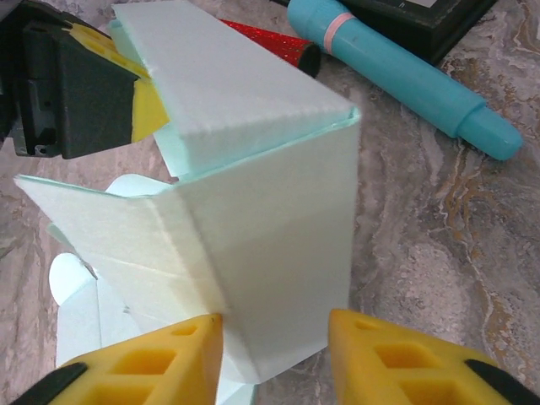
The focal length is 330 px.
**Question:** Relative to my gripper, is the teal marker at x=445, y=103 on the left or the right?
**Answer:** It's right for the teal marker at x=445, y=103.

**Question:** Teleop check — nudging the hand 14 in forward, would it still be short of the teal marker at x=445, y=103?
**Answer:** Nope

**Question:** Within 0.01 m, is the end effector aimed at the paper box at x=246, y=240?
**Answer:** Nope

